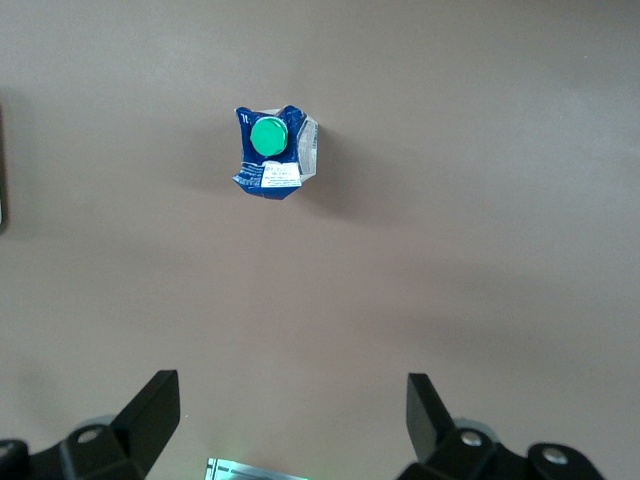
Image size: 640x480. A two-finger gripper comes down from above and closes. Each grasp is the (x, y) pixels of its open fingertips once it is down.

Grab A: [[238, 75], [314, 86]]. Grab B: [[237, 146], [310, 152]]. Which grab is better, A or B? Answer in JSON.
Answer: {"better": "B", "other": "misses"}

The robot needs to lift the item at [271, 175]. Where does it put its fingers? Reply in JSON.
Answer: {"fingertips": [[235, 153], [312, 153]]}

